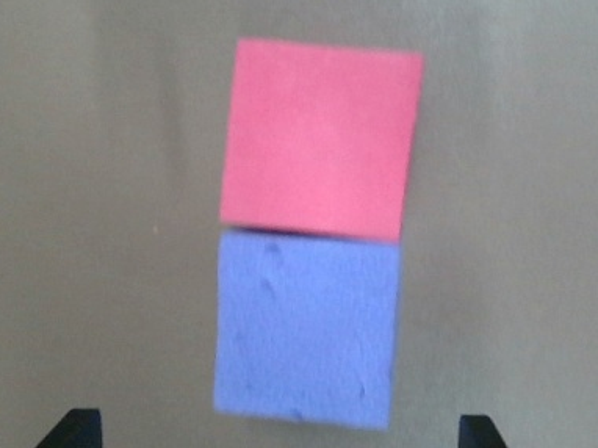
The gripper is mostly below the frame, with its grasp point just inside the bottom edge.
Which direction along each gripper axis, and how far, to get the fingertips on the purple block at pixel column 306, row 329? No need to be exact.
6 mm right; 22 mm up; 36 mm forward
